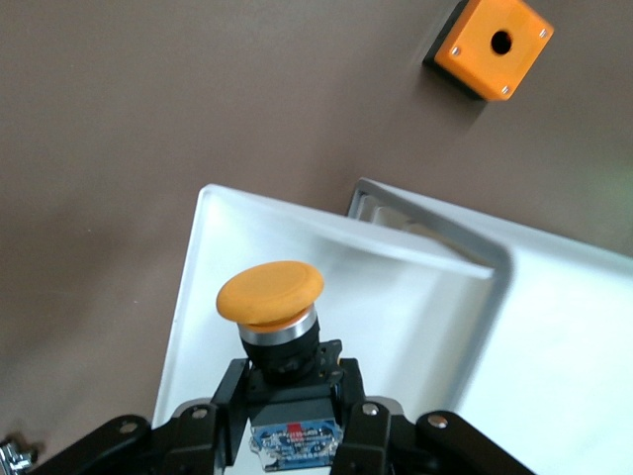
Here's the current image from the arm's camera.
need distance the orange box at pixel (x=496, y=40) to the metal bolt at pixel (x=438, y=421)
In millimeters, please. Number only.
367
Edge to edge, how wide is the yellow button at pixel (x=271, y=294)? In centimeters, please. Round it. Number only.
4
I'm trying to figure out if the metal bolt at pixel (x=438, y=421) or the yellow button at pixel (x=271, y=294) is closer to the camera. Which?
metal bolt
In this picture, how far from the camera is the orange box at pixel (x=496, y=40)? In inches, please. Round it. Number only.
14
